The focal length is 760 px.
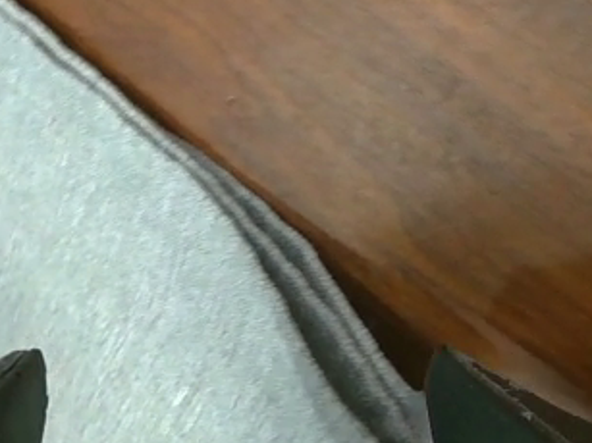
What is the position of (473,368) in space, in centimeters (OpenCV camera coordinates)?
(3.0, 2.5, 12.8)

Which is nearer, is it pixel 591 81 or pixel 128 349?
pixel 591 81

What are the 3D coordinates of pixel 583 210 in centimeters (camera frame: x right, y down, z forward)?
(5.5, -0.2, 15.1)

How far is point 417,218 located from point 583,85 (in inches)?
1.73

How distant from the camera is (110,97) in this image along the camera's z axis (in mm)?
219

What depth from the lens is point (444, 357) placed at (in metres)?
0.138

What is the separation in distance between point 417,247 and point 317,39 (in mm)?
52

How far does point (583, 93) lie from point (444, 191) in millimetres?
34

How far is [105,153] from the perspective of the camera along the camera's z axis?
0.225m

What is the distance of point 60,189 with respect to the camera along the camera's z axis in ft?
0.785

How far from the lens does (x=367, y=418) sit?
0.618 ft

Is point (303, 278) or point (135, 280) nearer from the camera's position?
point (303, 278)

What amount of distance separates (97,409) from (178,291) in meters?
0.063

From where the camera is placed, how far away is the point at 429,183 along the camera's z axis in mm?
168

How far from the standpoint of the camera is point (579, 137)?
149mm

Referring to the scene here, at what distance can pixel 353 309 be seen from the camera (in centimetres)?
18.7

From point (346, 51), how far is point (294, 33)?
15 millimetres

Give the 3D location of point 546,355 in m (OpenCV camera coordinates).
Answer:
(0.052, 0.028, 0.161)

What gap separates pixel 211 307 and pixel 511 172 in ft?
0.308

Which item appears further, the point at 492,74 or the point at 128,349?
the point at 128,349

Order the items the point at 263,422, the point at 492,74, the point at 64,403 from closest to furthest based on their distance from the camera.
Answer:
the point at 492,74 < the point at 263,422 < the point at 64,403

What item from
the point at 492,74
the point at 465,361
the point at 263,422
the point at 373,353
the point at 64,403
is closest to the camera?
the point at 465,361

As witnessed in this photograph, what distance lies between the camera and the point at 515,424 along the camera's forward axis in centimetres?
10.2
